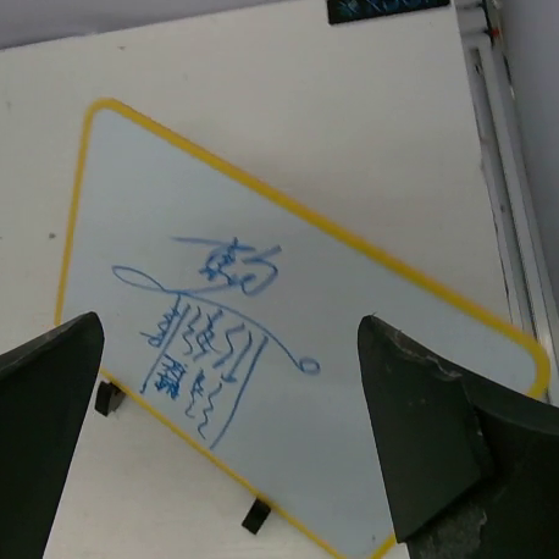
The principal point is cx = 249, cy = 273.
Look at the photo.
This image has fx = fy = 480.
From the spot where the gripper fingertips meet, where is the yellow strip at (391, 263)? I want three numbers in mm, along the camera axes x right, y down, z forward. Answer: (77, -22, 89)
